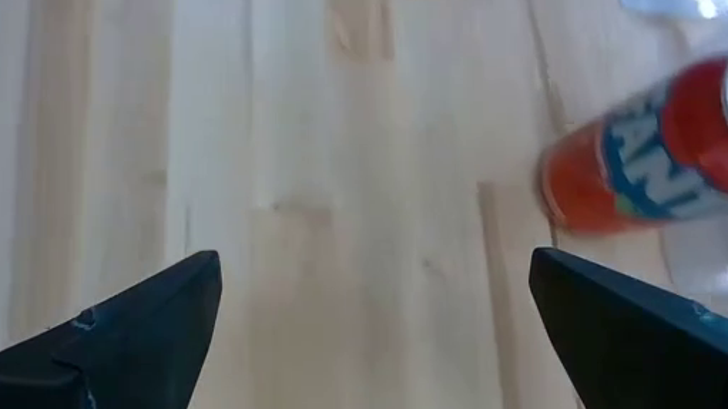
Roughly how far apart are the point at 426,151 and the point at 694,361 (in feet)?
0.717

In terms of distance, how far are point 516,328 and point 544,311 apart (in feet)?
0.571

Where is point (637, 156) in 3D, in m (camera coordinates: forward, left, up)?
(0.207, -0.120, 0.021)

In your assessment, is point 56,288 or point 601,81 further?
point 601,81

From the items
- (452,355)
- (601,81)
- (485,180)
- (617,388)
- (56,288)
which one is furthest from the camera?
(601,81)

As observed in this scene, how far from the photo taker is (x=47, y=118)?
23.7 cm

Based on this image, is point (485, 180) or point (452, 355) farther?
point (485, 180)

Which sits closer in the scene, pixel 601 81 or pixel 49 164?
pixel 49 164

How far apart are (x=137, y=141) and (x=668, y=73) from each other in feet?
1.151

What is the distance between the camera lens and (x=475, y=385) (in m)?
0.254

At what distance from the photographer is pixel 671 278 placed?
294 mm

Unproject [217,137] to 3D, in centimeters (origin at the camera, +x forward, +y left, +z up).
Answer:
(25.4, 8.2, 3.7)

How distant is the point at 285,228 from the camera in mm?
252

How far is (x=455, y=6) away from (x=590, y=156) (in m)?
0.137

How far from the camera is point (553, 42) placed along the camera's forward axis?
315 millimetres

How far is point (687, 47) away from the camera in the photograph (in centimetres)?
33.7

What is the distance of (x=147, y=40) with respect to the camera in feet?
0.847

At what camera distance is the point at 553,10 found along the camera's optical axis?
1.053ft

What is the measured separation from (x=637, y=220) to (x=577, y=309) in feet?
0.549

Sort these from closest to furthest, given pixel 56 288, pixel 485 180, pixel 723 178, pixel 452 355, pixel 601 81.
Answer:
1. pixel 723 178
2. pixel 56 288
3. pixel 452 355
4. pixel 485 180
5. pixel 601 81

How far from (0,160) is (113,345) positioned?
22.8 centimetres

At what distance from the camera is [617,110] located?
0.751 feet

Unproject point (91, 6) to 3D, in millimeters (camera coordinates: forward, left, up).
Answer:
(255, 157, 114)
